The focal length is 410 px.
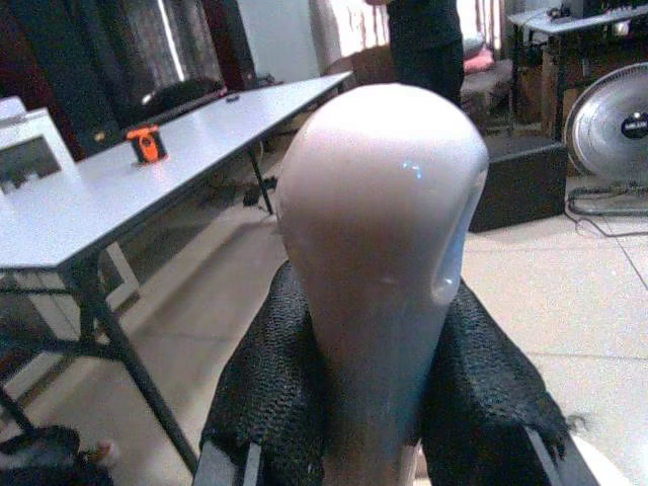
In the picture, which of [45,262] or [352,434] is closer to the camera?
[352,434]

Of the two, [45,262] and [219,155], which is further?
[219,155]

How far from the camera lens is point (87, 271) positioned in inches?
24.50

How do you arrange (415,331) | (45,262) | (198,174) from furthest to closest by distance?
(198,174) → (45,262) → (415,331)

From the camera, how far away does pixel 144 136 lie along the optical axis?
3.184 ft

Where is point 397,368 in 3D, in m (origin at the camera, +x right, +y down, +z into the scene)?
(0.010, 0.018, 0.061)

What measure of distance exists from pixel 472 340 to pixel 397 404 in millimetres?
16

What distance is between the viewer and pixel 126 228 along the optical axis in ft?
2.15

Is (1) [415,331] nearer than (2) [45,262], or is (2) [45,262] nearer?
(1) [415,331]

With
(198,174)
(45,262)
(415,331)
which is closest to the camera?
(415,331)

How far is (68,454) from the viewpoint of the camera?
88.6 cm

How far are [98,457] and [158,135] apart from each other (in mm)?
777

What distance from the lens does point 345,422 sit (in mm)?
69

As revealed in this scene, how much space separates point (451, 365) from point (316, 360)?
2.2cm

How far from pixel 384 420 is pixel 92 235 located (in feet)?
2.16

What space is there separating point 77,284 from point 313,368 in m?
0.65

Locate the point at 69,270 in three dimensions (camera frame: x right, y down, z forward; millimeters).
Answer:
(-356, 37, 564)

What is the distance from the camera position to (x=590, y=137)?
4.817 ft

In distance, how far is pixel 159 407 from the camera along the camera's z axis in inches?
30.29

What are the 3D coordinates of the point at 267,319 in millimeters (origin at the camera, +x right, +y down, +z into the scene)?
(-10, 12, 68)

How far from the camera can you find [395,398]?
6.5 cm

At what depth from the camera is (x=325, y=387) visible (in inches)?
2.56
